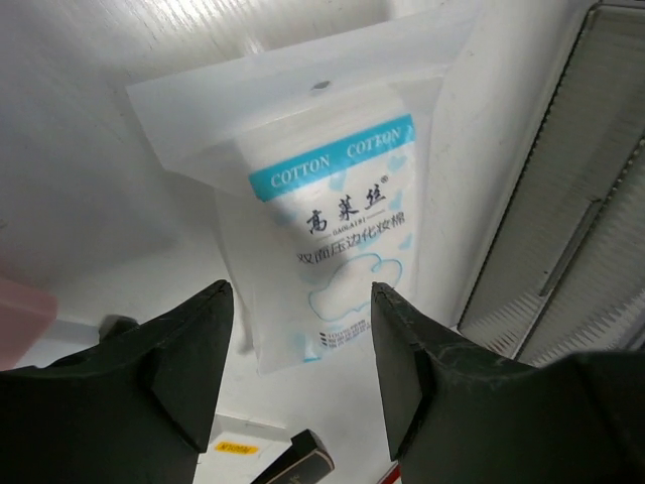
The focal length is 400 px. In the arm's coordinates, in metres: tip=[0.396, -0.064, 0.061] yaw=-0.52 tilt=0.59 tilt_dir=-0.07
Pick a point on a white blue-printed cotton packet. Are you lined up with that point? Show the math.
White blue-printed cotton packet: at (333, 226)
Where the gripper would land: (286, 272)
Gap right in the image ≈ 0.017 m
Gap up in the image ≈ 0.020 m
Image right, in the arm's axes = (cos(yaw), sin(yaw)) = (cos(-0.52), sin(-0.52)) = (0.868, -0.497)
Image up, in the arm's axes = (-sin(yaw), cos(yaw)) = (0.497, 0.868)
Move = gap right × image right + gap up × image up = 0.017 × (0.868, -0.497) + 0.020 × (0.497, 0.868) = (0.025, 0.009) m
Target = tip + move = (0.396, -0.064) + (0.025, 0.009) = (0.421, -0.055) m
Distance to move = √(0.025² + 0.009²) = 0.027 m
Lined up (within 0.02 m)? 0.027 ≥ 0.02, so no
